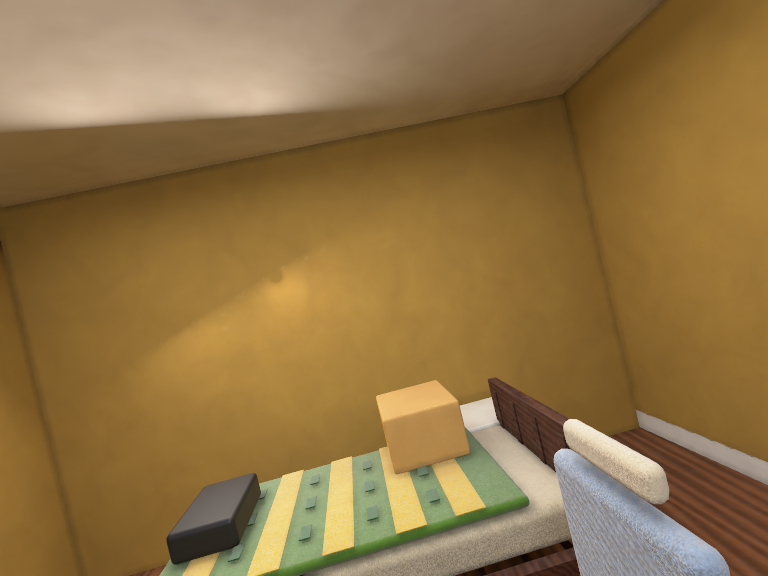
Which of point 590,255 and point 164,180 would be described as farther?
point 590,255

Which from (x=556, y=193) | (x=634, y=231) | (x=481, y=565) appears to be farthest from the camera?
(x=556, y=193)

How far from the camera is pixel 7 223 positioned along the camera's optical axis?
285.4 cm

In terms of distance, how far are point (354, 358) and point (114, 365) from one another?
1748 mm

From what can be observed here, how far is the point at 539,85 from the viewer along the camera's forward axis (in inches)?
116.77

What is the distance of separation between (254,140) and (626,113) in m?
2.52

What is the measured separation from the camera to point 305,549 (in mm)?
1632

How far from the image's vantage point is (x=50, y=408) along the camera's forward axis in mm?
2859

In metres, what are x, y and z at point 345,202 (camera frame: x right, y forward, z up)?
(-0.298, 3.076, 0.662)

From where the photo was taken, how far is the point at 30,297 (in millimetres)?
2859

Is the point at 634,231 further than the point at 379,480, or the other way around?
the point at 634,231

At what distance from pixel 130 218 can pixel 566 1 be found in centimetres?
308.6

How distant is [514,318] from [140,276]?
2870 millimetres

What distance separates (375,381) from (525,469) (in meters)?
1.38

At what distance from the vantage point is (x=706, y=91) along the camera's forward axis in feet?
6.88

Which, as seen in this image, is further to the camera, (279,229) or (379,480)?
(279,229)

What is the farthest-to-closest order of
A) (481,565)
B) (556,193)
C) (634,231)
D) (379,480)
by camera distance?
1. (556,193)
2. (634,231)
3. (379,480)
4. (481,565)

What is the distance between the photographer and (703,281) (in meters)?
2.38

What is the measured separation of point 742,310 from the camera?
2185 millimetres

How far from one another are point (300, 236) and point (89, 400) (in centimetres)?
193.2

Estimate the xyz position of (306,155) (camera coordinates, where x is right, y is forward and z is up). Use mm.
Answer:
(-596, 3055, 1018)

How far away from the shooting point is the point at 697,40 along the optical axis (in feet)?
6.82

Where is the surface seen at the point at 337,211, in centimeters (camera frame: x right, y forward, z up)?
(-35.9, 306.9, 59.1)
